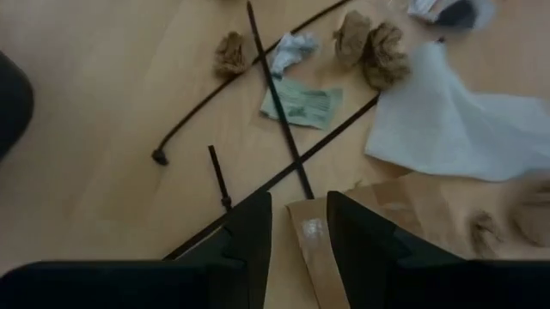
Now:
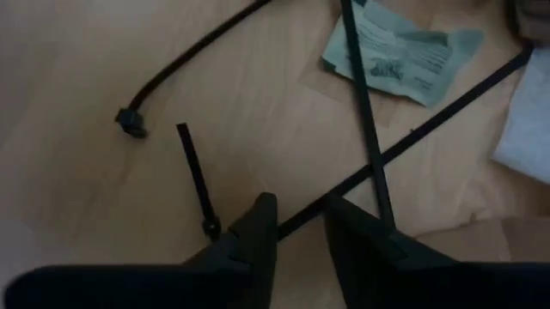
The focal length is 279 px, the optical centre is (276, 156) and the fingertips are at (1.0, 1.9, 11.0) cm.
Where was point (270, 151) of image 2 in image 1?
[237, 163]
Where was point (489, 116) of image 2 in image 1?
[362, 130]
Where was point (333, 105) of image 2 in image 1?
[270, 134]
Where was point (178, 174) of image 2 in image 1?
[188, 182]
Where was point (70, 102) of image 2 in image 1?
[126, 151]
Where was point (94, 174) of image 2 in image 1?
[142, 188]
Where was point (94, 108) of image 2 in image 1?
[138, 152]
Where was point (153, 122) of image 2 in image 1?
[170, 155]
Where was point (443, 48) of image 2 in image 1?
[326, 98]
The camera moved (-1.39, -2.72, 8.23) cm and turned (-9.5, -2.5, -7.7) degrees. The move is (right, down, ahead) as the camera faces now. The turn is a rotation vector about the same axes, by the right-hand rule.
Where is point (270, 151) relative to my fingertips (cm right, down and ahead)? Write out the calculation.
In image 1: (237, 163)
Lens distortion: small
Without the rotation = (237, 163) rotated by (9.5, 2.5, 7.7) degrees = (252, 112)
Shift in y = 112 − 151 = -39 px
Pixels from centre = 112 − 156 = -44 px
Depth = (focal length × move down − pixels from centre × move ahead) / shift = (279 × (-2.72) − (-44) × 8.23) / (-39) = (-758.88 − (-362.12)) / (-39) = -396.76 / (-39) = 10.2 cm
Right of the camera = (x − centre x) × depth / focal length = (270 − 276) × 10.2 / 279 = -0.2 cm
Down from the camera = (y − centre y) × depth / focal length = (151 − 156) × 10.2 / 279 = -0.2 cm
From the fingertips = (right, down, depth) − fingertips = (-0.2, -0.2, 10.2) − (1.0, 1.9, 11.0) = (-1.2, -2.1, -0.8) cm
Is that point where the fingertips would close? no
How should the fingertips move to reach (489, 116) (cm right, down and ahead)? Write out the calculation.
In image 1: (362, 130)
Lens distortion: small
Without the rotation = (362, 130) rotated by (9.5, 2.5, 7.7) degrees = (384, 95)
Shift in x = 384 − 489 = -105 px
Pixels from centre = 384 − 276 = 108 px
Depth = (focal length × move right − pixels from centre × move ahead) / shift = (279 × (-1.39) − 108 × 8.23) / (-105) = (-387.81 − 888.84) / (-105) = -1276.65 / (-105) = 12.2 cm
Right of the camera = (x − centre x) × depth / focal length = (489 − 276) × 12.2 / 279 = 9.3 cm
Down from the camera = (y − centre y) × depth / focal length = (116 − 156) × 12.2 / 279 = -1.7 cm
From the fingertips = (right, down, depth) − fingertips = (9.3, -1.7, 12.2) − (1.0, 1.9, 11.0) = (8.3, -3.6, 1.2) cm
Is that point where the fingertips would close? no
